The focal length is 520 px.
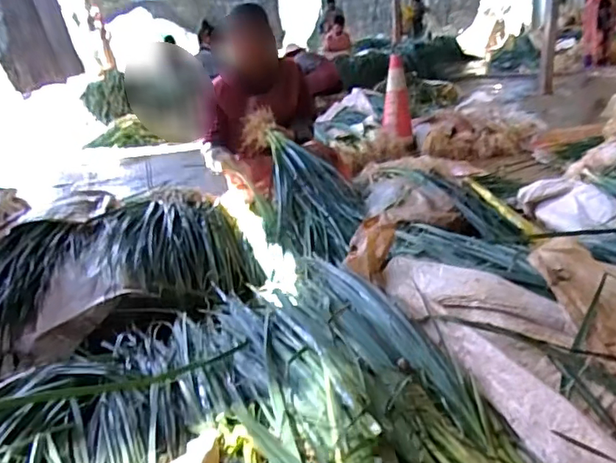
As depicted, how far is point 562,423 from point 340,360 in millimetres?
285

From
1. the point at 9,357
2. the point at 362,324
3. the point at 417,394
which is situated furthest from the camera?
the point at 9,357

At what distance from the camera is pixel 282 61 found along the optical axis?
2097mm

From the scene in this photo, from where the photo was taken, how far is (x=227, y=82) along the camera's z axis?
6.523 ft

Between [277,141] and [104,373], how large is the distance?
3.896 feet

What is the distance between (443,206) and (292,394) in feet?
2.88

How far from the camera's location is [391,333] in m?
0.81

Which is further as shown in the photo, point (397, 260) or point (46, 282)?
point (46, 282)

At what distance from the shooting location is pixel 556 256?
84.9 centimetres

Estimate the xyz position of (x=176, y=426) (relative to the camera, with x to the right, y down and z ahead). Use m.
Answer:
(-0.179, 0.265, 0.713)

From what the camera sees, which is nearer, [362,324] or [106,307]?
[362,324]

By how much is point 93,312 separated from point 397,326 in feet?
2.21

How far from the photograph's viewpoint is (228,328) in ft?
3.25

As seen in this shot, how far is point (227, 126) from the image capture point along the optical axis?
2.08 metres

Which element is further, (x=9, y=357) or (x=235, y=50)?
(x=235, y=50)

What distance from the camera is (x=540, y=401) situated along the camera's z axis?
2.005 ft

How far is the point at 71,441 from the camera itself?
66.3 centimetres

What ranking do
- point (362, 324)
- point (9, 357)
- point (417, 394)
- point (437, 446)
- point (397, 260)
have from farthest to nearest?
point (9, 357), point (397, 260), point (362, 324), point (417, 394), point (437, 446)

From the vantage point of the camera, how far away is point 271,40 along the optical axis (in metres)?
2.07

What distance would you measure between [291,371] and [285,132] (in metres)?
1.37

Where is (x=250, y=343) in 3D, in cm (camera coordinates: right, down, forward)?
(-9.2, 18.1, 83.9)

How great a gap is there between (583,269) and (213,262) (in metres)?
0.86

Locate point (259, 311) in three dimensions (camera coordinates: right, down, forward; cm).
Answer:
(-8.7, 14.3, 93.2)
